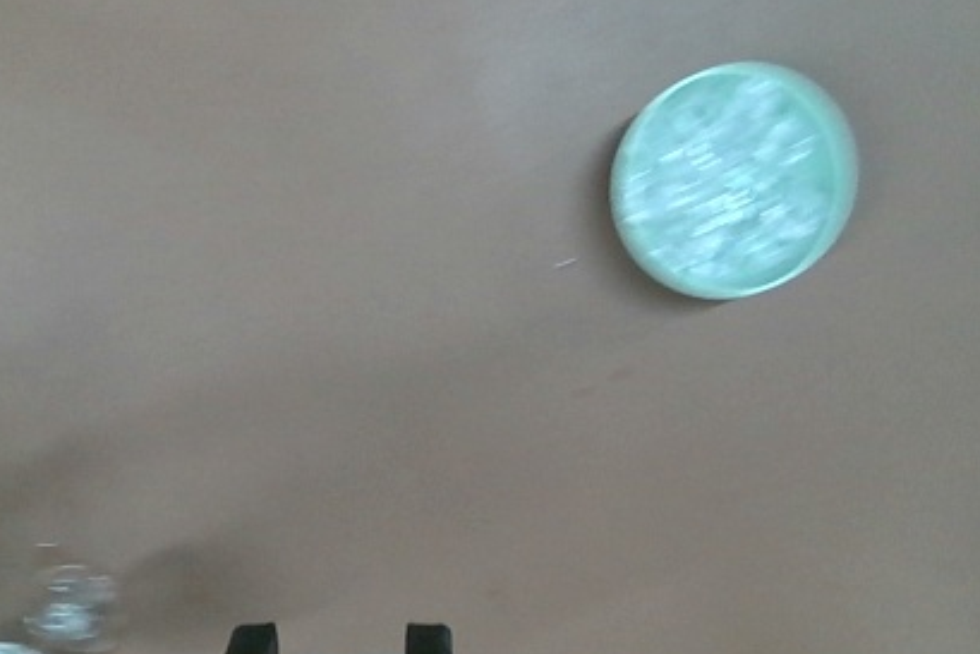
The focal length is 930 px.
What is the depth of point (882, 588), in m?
0.63
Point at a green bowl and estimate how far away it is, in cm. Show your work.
Position in the image: (734, 185)
Endpoints: (616, 227), (850, 134)
Apparent size = √((850 − 616)² + (227 − 134)²) = 252 px
Physical size ≈ 14.7 cm
Distance from the camera = focal length × physical size ÷ apparent size = 930 × 14.7 ÷ 252 = 54.2 cm
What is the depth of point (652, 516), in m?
0.63
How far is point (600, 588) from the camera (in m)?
0.64
